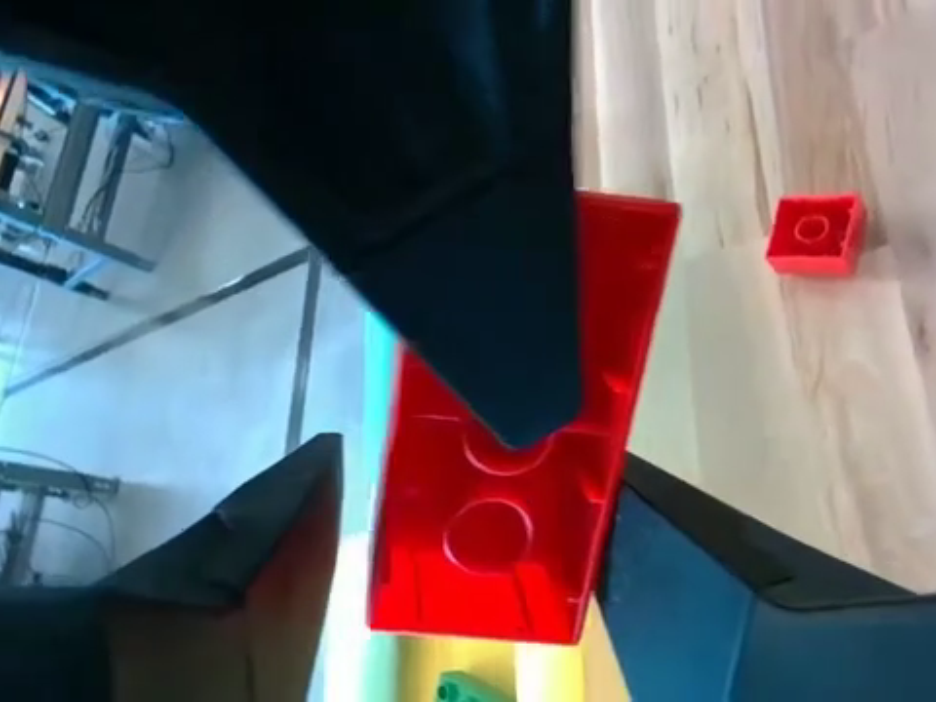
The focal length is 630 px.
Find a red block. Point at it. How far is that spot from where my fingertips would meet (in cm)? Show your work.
Where the fingertips would meet: at (464, 467), depth ≈ 11.0 cm
Red block: at (819, 223), depth ≈ 28.1 cm
Forward = object depth - fingertip depth = 28.1 - 11.0 = 17.1 cm
Right of the fingertips ≈ 17.6 cm
Down from the fingertips ≈ -7.9 cm
Total distance = √(forward² + right² + down²) = √(17.1² + 17.6² + (-7.9)²) = 25.8 cm
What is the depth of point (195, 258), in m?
3.063
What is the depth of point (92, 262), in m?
3.799
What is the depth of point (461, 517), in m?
0.093
